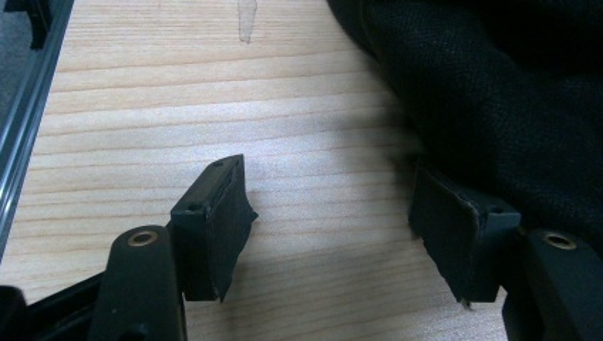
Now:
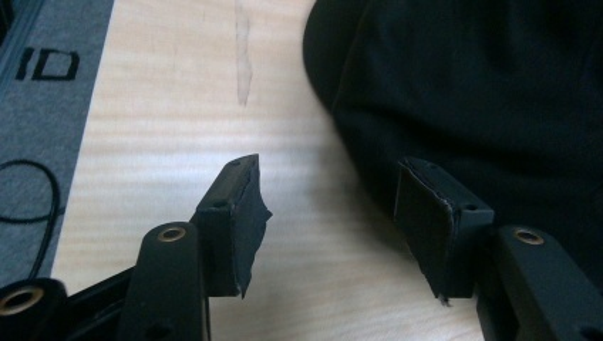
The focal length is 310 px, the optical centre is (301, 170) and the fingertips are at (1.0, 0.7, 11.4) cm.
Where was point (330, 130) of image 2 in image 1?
[362, 67]
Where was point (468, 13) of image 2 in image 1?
out of view
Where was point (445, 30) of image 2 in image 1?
out of view
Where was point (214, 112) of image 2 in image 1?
[208, 56]
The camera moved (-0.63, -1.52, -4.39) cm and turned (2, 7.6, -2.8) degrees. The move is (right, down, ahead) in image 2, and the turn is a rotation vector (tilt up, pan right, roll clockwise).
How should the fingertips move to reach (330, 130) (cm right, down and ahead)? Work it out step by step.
In image 1: (362, 67)
Lens distortion: small
Corrected for the turn = (362, 67) rotated by (-2, -7.6, 2.8) degrees = (324, 83)
Shift in y = 83 - 130 = -47 px
Pixels from centre = 83 - 170 = -87 px
Depth = (focal length · move down - pixels from centre · move ahead) / shift = (310 · (-1.52) - (-87) · (-4.39)) / (-47) = (-471.2 - 381.93) / (-47) = -853.13 / (-47) = 18.2 cm
Right of the camera = (x - centre x) · depth / focal length = (330 - 301) · 18.2 / 310 = 1.7 cm
Down from the camera = (y - centre y) · depth / focal length = (130 - 170) · 18.2 / 310 = -2.3 cm
From the fingertips = (right, down, depth) - fingertips = (1.7, -2.3, 18.2) - (1.0, 0.7, 11.4) = (0.7, -3.0, 6.8) cm
If I closed now, would that point be between the fingertips? no
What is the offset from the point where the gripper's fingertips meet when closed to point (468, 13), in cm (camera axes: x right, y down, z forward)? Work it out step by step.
In image 1: out of view, so can't triangulate
Estimated depth ≈ 16.8 cm
Right of the camera ≈ 9.2 cm
Down from the camera ≈ -8.6 cm
From the fingertips = (right, down, depth) - fingertips = (9.2, -8.6, 16.8) - (1.0, 0.7, 11.4) = (8.2, -9.3, 5.4) cm
If I closed now, would that point be between the fingertips? no
